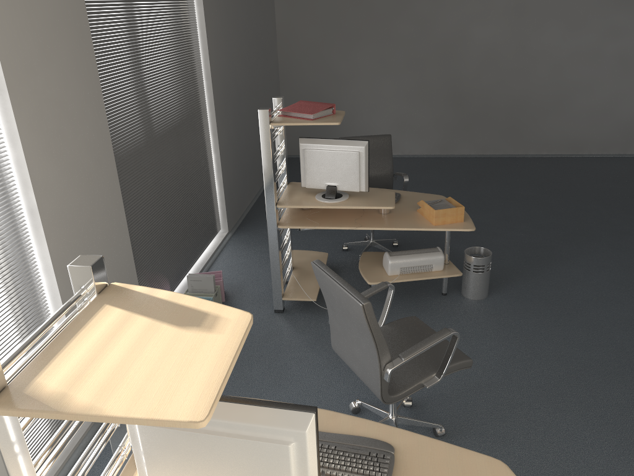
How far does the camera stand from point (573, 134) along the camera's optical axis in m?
7.82

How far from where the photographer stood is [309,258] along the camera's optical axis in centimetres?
482

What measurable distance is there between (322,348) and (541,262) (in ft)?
7.54

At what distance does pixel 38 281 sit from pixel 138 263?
3.61 feet

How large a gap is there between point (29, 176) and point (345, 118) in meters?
6.05

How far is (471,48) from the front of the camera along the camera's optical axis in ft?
24.7

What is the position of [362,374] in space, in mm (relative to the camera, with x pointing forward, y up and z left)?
(2661, -659, -221)

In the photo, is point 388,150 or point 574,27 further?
point 574,27

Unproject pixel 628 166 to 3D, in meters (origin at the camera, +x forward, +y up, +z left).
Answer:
(7.39, 0.96, -4.20)

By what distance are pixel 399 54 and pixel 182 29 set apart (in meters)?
3.97

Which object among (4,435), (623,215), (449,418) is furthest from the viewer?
(623,215)

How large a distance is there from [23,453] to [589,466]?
264 centimetres

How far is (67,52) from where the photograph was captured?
284 cm

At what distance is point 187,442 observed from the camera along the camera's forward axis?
1.39 meters

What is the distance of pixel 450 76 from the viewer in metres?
7.73

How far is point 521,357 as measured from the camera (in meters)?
3.63

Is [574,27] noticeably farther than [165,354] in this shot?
Yes

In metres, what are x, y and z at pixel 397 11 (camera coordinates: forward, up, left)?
(7.49, 3.09, -1.10)

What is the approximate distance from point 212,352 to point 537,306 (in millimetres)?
3519

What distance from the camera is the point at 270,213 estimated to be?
3.93 m

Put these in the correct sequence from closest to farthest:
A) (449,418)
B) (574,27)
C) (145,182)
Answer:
1. (449,418)
2. (145,182)
3. (574,27)

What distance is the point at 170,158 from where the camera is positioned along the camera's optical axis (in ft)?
14.3

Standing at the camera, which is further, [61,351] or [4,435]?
[61,351]
